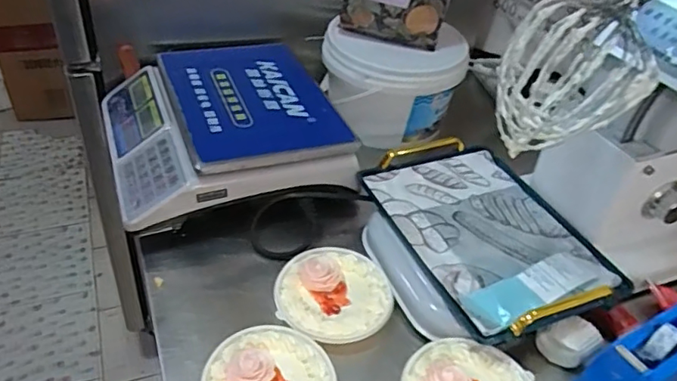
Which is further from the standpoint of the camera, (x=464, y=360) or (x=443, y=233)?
(x=443, y=233)

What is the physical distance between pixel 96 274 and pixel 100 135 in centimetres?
79.5

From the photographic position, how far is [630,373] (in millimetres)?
571

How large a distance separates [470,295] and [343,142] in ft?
0.83

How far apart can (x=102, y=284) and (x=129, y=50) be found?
0.94 meters

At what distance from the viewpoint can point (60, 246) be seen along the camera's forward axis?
1.65m

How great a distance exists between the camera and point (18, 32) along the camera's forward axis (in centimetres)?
180.7

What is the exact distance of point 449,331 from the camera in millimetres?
650

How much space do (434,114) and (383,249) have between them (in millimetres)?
286

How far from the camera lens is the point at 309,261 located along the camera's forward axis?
0.68 metres

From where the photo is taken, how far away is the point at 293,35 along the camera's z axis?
3.189ft

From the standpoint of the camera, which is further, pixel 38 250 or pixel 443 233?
pixel 38 250

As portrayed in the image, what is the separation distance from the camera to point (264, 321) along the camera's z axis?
24.93 inches

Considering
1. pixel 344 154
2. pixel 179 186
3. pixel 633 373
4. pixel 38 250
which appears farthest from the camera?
pixel 38 250

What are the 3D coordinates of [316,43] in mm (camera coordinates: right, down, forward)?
(-40, -260, 972)

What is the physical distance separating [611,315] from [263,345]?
407 mm

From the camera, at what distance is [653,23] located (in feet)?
2.02

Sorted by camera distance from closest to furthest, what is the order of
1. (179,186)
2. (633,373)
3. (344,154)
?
(633,373)
(179,186)
(344,154)

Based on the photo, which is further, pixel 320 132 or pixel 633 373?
pixel 320 132

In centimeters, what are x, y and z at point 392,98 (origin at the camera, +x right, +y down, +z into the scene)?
(8.3, -14.2, 85.9)

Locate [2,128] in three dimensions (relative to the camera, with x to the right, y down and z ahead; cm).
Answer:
(-127.0, -23.3, 200.5)

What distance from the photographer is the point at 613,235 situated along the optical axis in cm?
72.7

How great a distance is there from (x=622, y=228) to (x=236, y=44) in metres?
0.65
